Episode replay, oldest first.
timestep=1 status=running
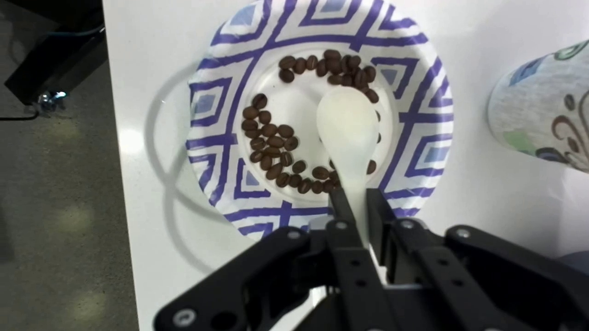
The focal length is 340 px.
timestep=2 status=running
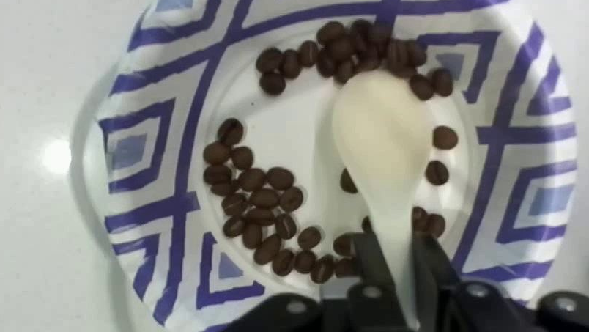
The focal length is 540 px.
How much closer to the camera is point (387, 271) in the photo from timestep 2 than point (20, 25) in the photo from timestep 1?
87.4 cm.
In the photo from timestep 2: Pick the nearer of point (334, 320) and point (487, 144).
Point (334, 320).
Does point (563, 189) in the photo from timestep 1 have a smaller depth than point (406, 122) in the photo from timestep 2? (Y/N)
N.
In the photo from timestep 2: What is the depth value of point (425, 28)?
17.7 cm.
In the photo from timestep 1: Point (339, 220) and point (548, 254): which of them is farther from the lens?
Point (548, 254).
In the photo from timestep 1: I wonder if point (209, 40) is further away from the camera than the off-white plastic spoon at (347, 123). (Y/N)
Y.
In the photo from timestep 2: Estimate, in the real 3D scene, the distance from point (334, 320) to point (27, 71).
15.4 cm.
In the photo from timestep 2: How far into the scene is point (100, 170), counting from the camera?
20.9 cm.
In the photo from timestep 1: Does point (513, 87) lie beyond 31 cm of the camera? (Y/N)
N.
